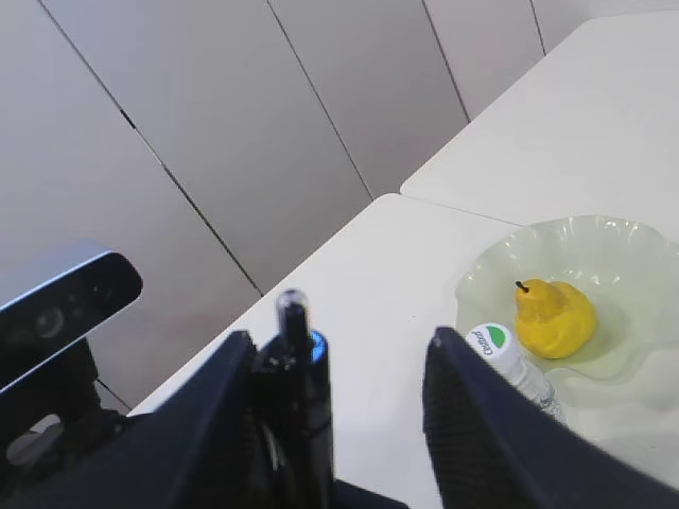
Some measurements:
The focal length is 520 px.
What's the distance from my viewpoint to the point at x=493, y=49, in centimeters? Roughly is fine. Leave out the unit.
139
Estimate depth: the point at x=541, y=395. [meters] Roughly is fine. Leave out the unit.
0.35
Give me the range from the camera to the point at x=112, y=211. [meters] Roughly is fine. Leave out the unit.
1.11
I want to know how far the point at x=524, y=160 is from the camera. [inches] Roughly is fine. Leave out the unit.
32
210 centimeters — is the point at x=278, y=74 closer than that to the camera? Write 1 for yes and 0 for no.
1
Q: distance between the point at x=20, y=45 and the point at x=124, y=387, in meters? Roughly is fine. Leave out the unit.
0.76
